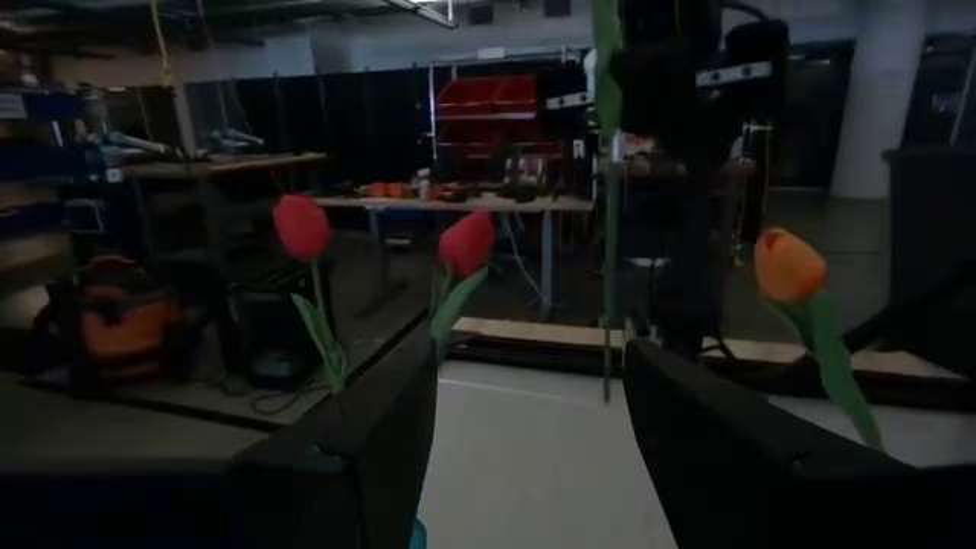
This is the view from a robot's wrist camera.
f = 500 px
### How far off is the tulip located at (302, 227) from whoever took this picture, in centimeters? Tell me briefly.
The tulip located at (302, 227) sits about 35.1 cm away.

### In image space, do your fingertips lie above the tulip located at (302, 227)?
No.

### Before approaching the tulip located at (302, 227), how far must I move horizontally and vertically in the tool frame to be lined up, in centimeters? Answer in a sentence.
It's 14.6 cm to the left and 3.0 cm down in the gripper's frame.

